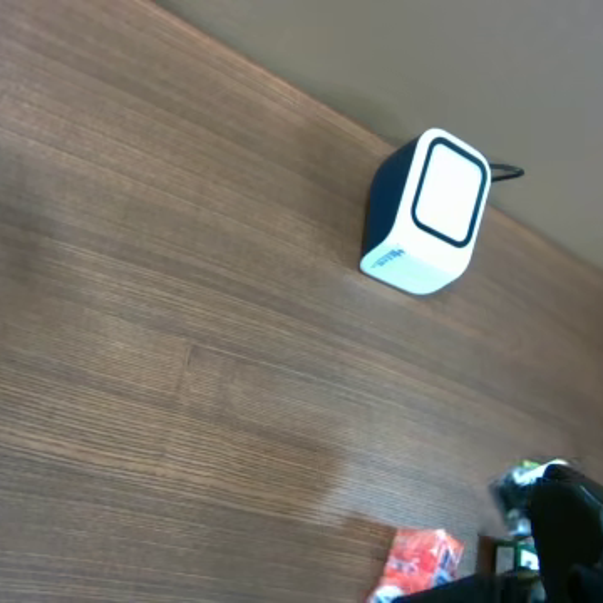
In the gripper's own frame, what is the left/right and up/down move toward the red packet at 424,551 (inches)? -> right 4.8 / down 11.0
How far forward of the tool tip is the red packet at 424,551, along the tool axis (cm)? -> 21.7
